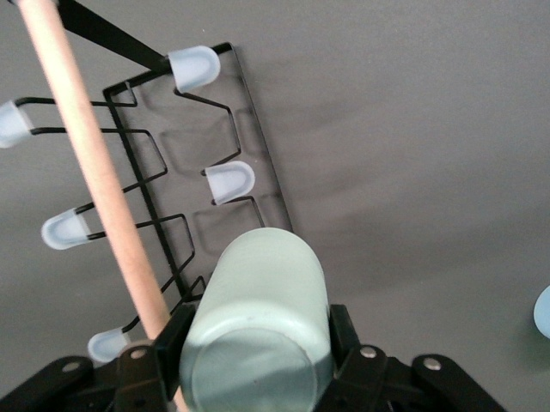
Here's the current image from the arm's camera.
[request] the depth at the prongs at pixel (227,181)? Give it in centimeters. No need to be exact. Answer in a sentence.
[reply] The camera sees the prongs at pixel (227,181) at a depth of 18 cm.
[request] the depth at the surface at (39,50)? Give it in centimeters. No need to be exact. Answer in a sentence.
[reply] The camera sees the surface at (39,50) at a depth of 14 cm.
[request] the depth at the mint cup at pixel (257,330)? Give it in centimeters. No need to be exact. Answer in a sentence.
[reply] The camera sees the mint cup at pixel (257,330) at a depth of 12 cm.
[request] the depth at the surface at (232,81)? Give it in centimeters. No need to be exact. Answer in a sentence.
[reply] The camera sees the surface at (232,81) at a depth of 31 cm.
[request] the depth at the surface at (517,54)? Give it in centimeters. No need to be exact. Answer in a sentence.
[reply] The camera sees the surface at (517,54) at a depth of 30 cm.
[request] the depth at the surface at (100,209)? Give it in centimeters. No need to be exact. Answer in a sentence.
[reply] The camera sees the surface at (100,209) at a depth of 15 cm.
